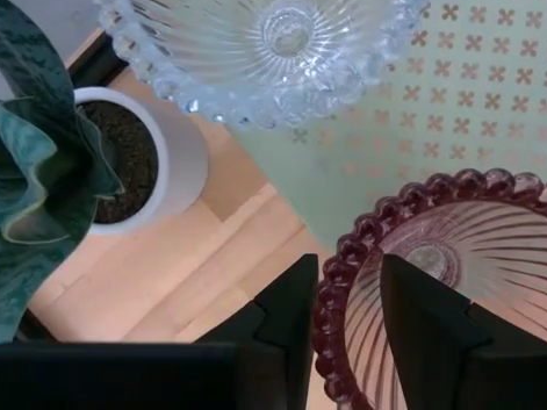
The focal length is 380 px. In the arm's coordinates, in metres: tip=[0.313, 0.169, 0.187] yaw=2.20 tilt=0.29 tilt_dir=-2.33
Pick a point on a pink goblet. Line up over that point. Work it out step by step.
Pink goblet: pixel (496, 283)
Spot straight below the gripper: (348, 270)
Error right in the image ≈ 0.049 m
Error up in the image ≈ -0.008 m
Image right, in the arm's axes = (cos(yaw), sin(yaw)) = (cos(2.20), sin(2.20)) = (-0.589, 0.808)
Image up, in the arm's axes = (-sin(yaw), cos(yaw)) = (-0.808, -0.589)
Move = error right × image right + error up × image up = 0.049 × (-0.589, 0.808) + (-0.008) × (-0.808, -0.589) = (-0.022, 0.044) m
New position = tip + move = (0.313, 0.169) + (-0.022, 0.044) = (0.291, 0.213) m
Length of the move = √((-0.022)² + 0.044²) = 0.049 m
Lined up before the move (within 0.02 m)? 0.049 ≥ 0.02, so no
